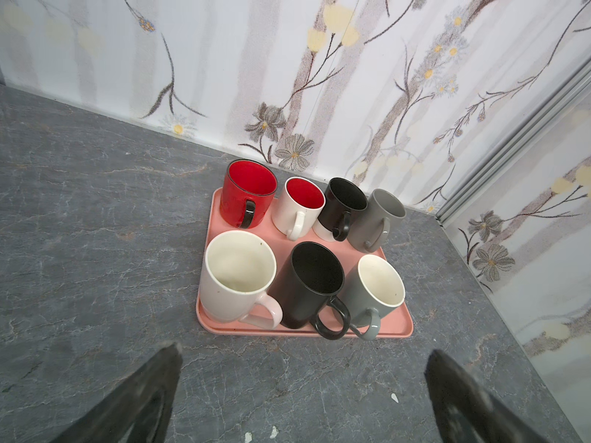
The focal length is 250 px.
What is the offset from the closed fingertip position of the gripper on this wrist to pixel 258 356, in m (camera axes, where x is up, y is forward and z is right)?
(-0.116, 0.233, -0.049)

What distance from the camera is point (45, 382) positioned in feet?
0.790

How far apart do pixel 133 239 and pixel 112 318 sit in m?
0.111

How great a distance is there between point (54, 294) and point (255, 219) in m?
0.266

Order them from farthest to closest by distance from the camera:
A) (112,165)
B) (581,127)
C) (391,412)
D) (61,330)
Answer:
1. (581,127)
2. (112,165)
3. (391,412)
4. (61,330)

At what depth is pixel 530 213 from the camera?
0.659 metres

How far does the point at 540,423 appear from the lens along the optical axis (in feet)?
1.445

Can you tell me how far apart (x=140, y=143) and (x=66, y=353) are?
36.6cm

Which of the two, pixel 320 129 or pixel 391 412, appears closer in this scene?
pixel 391 412

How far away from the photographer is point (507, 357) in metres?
0.520

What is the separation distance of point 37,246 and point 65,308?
0.293 feet

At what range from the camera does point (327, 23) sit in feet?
1.604

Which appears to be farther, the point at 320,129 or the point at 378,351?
the point at 320,129

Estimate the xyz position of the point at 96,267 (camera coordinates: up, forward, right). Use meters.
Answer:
(-0.054, 0.321, -0.251)

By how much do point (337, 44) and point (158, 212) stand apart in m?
0.471

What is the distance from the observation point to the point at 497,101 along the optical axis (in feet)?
2.110

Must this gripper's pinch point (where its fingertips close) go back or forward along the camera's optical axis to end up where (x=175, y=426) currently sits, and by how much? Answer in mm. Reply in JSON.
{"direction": "forward", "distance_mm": 160}

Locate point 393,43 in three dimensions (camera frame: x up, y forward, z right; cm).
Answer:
(36.3, 52.8, 21.4)

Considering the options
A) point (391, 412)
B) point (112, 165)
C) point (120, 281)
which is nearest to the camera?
point (120, 281)

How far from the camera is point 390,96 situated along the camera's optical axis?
60.4cm

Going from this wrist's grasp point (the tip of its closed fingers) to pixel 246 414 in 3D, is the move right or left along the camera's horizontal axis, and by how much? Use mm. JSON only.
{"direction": "left", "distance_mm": 56}

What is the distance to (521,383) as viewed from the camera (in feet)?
1.596

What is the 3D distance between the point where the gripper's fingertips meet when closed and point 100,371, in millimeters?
275

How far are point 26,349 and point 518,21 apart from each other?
95.6 centimetres

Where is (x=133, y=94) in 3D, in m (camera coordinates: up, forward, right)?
(0.250, 0.528, -0.341)

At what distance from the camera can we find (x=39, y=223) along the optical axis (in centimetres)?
32.8

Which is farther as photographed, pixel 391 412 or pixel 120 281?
pixel 391 412
